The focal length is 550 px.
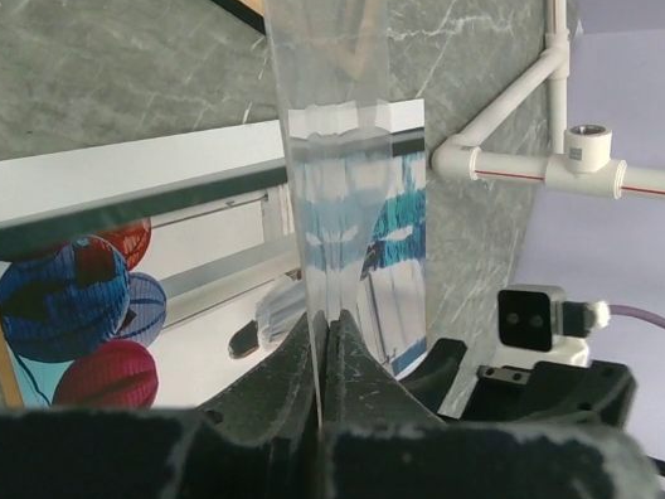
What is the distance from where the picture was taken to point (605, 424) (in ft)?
0.90

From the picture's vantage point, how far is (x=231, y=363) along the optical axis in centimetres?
37.5

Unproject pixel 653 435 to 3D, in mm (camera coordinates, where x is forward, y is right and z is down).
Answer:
(709, 433, 251)

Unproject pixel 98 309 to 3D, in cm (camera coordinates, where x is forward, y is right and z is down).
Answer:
(29.2, -12.4, 3.2)

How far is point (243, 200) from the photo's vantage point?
14.28 inches

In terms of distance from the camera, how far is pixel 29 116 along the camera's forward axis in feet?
0.84

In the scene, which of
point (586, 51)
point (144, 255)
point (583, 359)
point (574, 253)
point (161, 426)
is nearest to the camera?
point (161, 426)

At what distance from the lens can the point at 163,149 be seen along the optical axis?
1.016 ft

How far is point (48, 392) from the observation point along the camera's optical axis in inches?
10.89

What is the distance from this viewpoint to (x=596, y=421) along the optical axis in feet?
0.88

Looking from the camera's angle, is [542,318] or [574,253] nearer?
[542,318]

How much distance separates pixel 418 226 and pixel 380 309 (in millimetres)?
96

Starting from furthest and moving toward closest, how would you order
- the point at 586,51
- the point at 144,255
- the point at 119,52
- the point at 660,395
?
the point at 586,51 → the point at 660,395 → the point at 144,255 → the point at 119,52

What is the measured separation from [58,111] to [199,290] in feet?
0.43

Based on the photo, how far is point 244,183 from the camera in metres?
0.36

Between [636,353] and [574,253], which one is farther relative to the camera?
[574,253]

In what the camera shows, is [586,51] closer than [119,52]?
No

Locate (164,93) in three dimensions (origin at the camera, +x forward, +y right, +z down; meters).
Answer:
(0.309, -0.094, -0.087)

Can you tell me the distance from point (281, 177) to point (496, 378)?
0.655 ft

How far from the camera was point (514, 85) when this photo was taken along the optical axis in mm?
672

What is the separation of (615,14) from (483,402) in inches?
31.40

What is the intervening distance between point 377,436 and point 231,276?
1.107 feet

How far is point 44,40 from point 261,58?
0.14m
